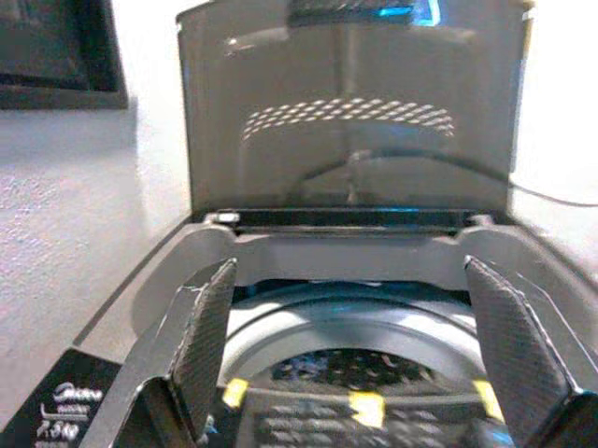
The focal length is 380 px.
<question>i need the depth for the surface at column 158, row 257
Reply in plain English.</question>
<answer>The picture puts the surface at column 158, row 257 at a depth of 40.7cm.</answer>
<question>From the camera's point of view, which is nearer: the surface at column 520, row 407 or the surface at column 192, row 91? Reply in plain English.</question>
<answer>When the surface at column 520, row 407 and the surface at column 192, row 91 are compared by distance to the camera, the closer is the surface at column 520, row 407.</answer>
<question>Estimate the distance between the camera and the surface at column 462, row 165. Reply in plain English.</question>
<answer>Relative to the camera, the surface at column 462, row 165 sits at a depth of 48.0cm.</answer>
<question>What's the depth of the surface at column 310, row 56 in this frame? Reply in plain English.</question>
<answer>The surface at column 310, row 56 lies at roughly 44.8cm from the camera.</answer>
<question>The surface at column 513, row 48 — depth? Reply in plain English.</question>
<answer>The surface at column 513, row 48 sits 43.2cm from the camera.</answer>
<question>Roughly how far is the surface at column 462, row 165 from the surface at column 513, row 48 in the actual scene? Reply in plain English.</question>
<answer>The distance separating the surface at column 462, row 165 and the surface at column 513, row 48 is roughly 14.2cm.</answer>
